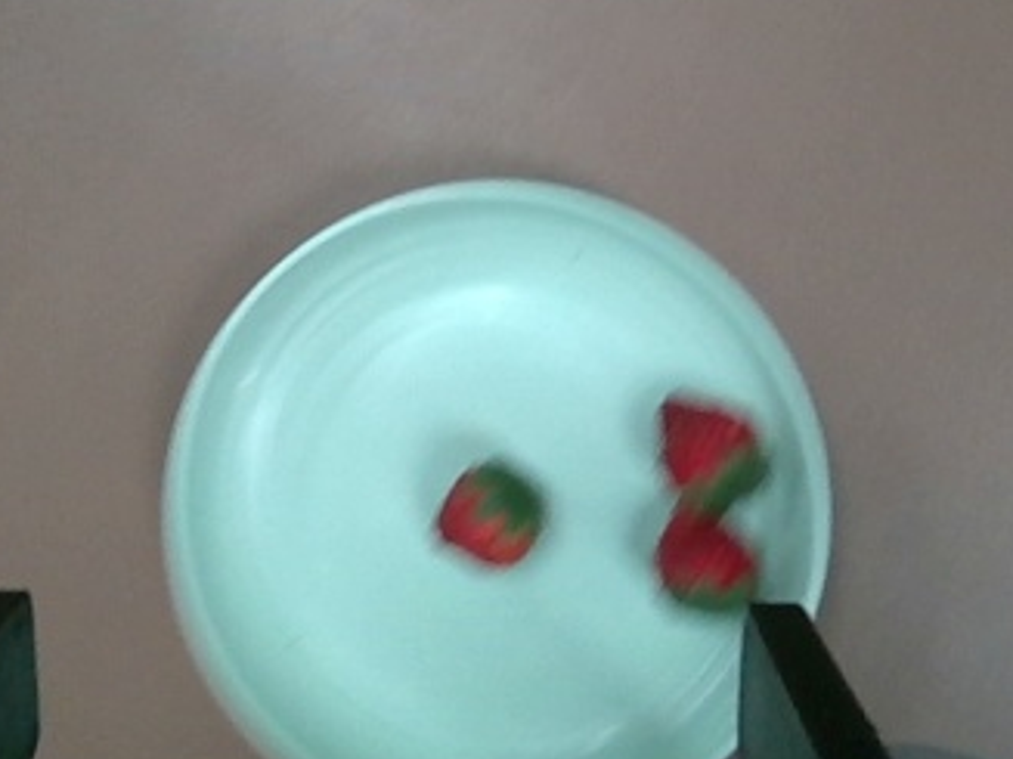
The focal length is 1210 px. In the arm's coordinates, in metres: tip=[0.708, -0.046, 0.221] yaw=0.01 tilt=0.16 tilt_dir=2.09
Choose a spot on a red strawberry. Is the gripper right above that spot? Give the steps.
Red strawberry: at (494, 509)
Where the gripper would land: (490, 444)
Gap right in the image ≈ 0.003 m
Gap up in the image ≈ -0.016 m
Image right, in the arm's axes = (cos(yaw), sin(yaw)) = (cos(0.01), sin(0.01)) = (1.000, 0.010)
Image up, in the arm's axes = (-sin(yaw), cos(yaw)) = (-0.010, 1.000)
Move = gap right × image right + gap up × image up = 0.003 × (1.000, 0.010) + (-0.016) × (-0.010, 1.000) = (0.003, -0.016) m
New position = tip + move = (0.708, -0.046) + (0.003, -0.016) = (0.711, -0.062) m
Distance to move = √(0.003² + (-0.016)²) = 0.016 m
Lined up (within 0.02 m)? 0.016 < 0.02, so yes
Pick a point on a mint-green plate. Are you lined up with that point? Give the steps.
Mint-green plate: at (450, 698)
Where the gripper would land: (490, 444)
Gap right in the image ≈ -0.015 m
Gap up in the image ≈ -0.081 m
Image right, in the arm's axes = (cos(yaw), sin(yaw)) = (cos(0.01), sin(0.01)) = (1.000, 0.010)
Image up, in the arm's axes = (-sin(yaw), cos(yaw)) = (-0.010, 1.000)
Move = gap right × image right + gap up × image up = -0.015 × (1.000, 0.010) + (-0.081) × (-0.010, 1.000) = (-0.014, -0.081) m
New position = tip + move = (0.708, -0.046) + (-0.014, -0.081) = (0.694, -0.127) m
Distance to move = √((-0.014)² + (-0.081)²) = 0.082 m
Lined up (within 0.02 m)? 0.082 ≥ 0.02, so no
